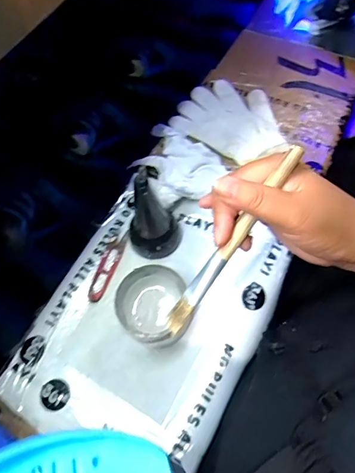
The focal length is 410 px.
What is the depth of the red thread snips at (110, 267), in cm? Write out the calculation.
Opposite edges: (126, 231), (93, 302)
Real size across the view ~ 10.3 cm
Size in pixels = sqrt((126 - 93)**2 + (302 - 231)**2) = 78 px
Distance = focal length * real size / size in pixels = 410 * 10.3 / 78 = 54.1 cm
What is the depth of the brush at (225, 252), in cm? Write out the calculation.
Opposite edges: (297, 146), (170, 333)
Real size across the view ~ 15.7 cm
Size in pixels = sqrt((297 - 170)**2 + (333 - 146)**2) = 226 px
Distance = focal length * real size / size in pixels = 410 * 15.7 / 226 = 28.5 cm
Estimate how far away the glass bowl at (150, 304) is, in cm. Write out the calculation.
Opposite edges: (150, 265), (150, 344)
Real size across the view ~ 9.3 cm
Size in pixels = 344 - 265 = 79 px
Distance = focal length * real size / size in pixels = 410 * 9.3 / 79 = 48.3 cm
